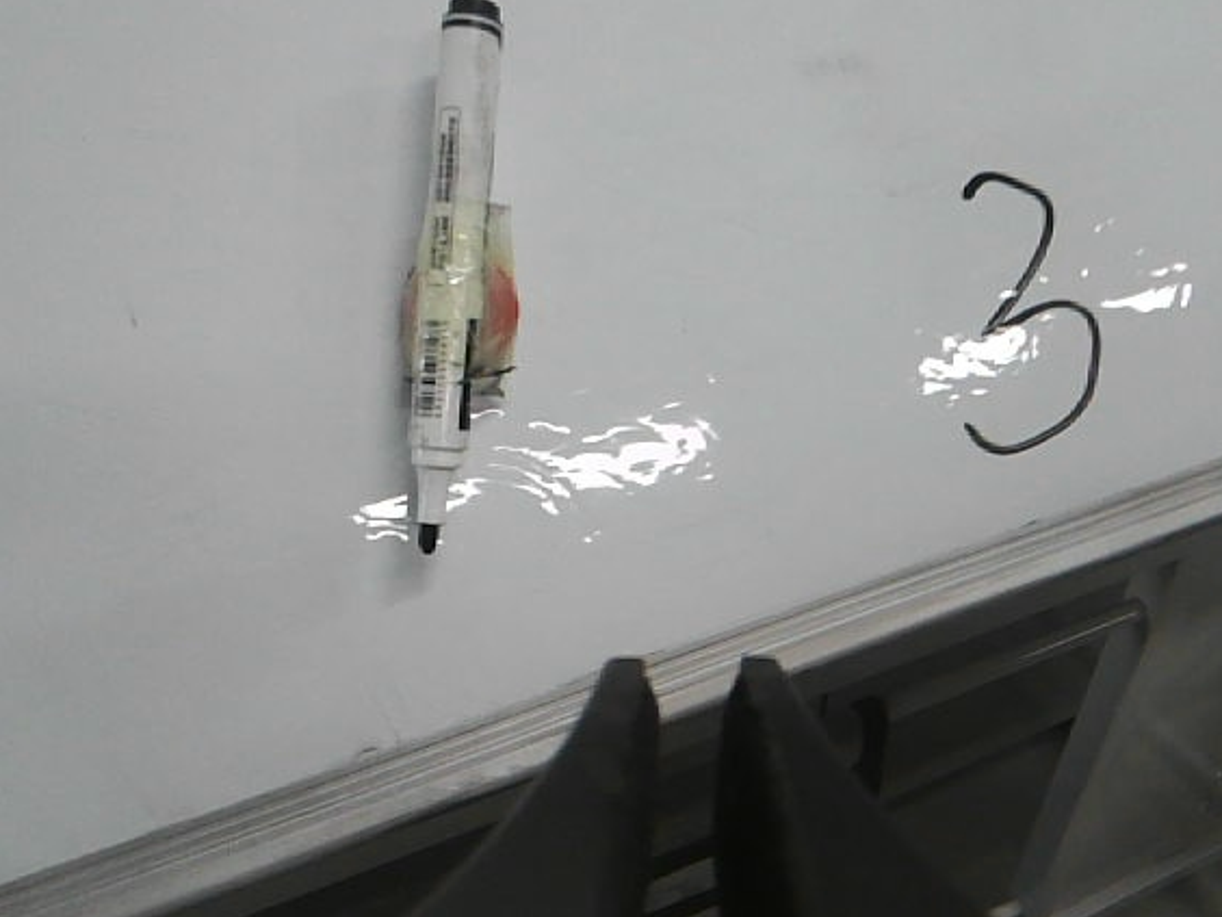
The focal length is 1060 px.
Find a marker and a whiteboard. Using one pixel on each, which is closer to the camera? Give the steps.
Marker: at (451, 295), depth ≈ 26.1 cm
Whiteboard: at (744, 139), depth ≈ 31.7 cm
Comparison: 26.1 < 31.7
Answer: marker
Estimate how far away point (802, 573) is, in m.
0.323
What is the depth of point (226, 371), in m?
0.267
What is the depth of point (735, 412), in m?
0.316
